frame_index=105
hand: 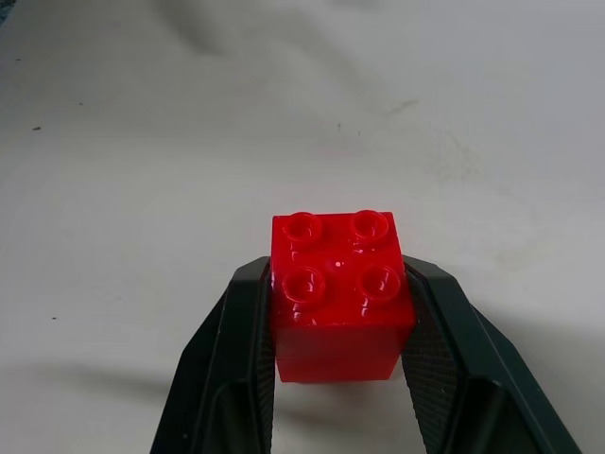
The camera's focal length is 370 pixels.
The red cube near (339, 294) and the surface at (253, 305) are 0.7 in apart.
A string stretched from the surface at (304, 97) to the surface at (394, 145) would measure 1.7 in.
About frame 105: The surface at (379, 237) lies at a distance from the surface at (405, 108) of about 3.6 in.
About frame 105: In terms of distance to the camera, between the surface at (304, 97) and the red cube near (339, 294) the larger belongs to the surface at (304, 97).
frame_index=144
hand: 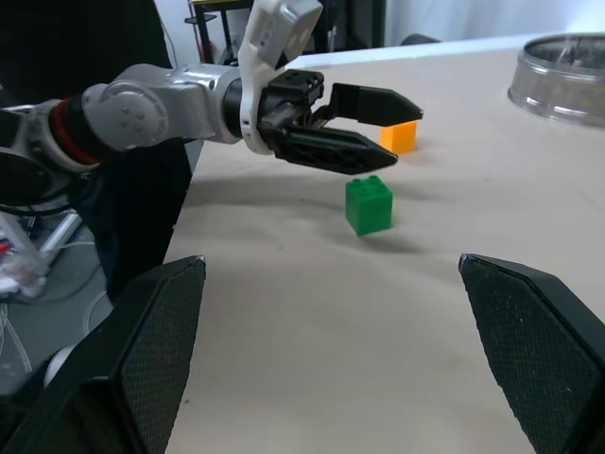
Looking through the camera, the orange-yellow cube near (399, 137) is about 16.1 in away.
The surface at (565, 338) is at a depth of 2.5 in.
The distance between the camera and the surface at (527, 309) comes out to 2.9 in.
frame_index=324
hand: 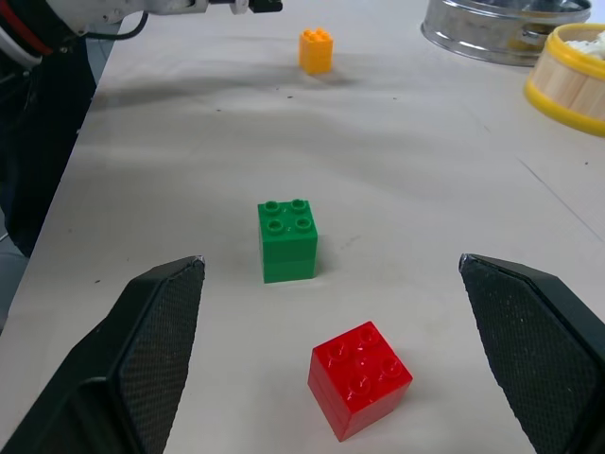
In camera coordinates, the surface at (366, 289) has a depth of 8.5 in.
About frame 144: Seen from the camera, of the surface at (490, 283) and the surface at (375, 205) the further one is the surface at (375, 205).
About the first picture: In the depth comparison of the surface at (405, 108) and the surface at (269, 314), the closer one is the surface at (269, 314).
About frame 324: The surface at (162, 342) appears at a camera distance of 2.8 in.
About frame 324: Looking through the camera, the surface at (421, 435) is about 6.1 in away.
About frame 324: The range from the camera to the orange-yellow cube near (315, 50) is 16.2 in.
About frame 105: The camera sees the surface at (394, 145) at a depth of 5.6 in.
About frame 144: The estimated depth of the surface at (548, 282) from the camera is 2.9 in.
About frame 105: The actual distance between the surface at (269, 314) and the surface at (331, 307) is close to 0.5 in.
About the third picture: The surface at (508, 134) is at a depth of 14.2 in.
